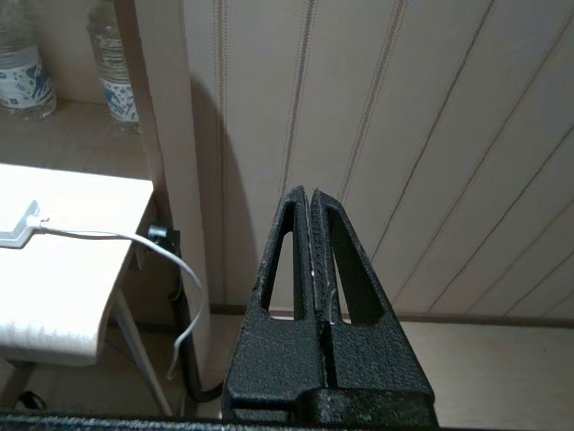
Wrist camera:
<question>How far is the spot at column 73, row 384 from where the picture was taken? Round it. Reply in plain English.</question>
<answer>The spot at column 73, row 384 has a depth from the camera of 106 centimetres.</answer>
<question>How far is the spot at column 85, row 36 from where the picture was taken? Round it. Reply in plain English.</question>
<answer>The spot at column 85, row 36 has a depth from the camera of 51 centimetres.</answer>
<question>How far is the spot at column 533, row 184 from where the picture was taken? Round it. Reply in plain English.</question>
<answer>The spot at column 533, row 184 has a depth from the camera of 79 centimetres.</answer>
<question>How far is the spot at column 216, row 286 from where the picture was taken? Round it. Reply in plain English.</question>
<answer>The spot at column 216, row 286 has a depth from the camera of 117 centimetres.</answer>
